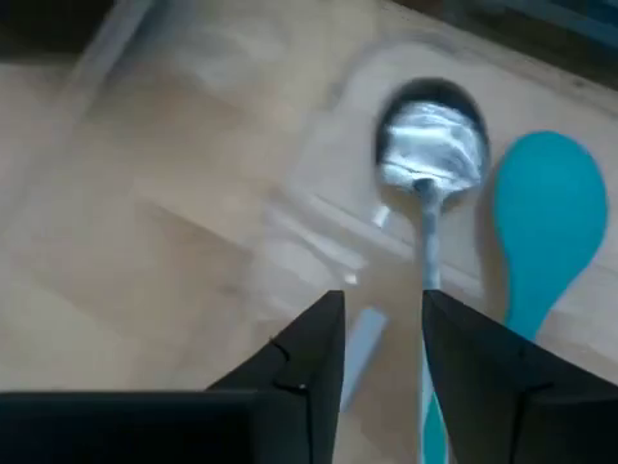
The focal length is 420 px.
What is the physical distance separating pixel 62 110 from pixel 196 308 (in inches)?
4.01

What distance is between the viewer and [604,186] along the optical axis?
5.26 inches

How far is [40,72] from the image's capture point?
18.4cm

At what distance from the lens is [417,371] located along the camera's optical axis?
0.14m

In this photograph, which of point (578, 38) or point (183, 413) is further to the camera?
point (578, 38)

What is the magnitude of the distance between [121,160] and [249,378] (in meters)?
0.14

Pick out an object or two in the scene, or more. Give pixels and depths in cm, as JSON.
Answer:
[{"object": "silver spoon", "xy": [430, 139], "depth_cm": 13.3}, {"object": "teal spoon", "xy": [549, 219], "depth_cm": 13.2}]

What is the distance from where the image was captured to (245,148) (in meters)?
0.16

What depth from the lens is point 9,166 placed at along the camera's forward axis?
0.592 feet

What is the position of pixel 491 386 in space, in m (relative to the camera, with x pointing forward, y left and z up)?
(0.065, -0.030, -0.025)

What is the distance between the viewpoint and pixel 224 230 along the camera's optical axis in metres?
0.16

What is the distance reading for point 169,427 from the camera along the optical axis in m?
0.04

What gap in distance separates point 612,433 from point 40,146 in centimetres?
20.6

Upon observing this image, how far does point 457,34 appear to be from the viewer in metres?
0.15

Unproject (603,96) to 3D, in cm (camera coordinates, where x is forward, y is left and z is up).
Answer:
(14.0, -10.6, 4.9)

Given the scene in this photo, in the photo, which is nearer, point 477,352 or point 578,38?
point 477,352

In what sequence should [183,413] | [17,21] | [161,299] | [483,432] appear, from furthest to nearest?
[161,299], [17,21], [483,432], [183,413]

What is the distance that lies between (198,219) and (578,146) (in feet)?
0.46
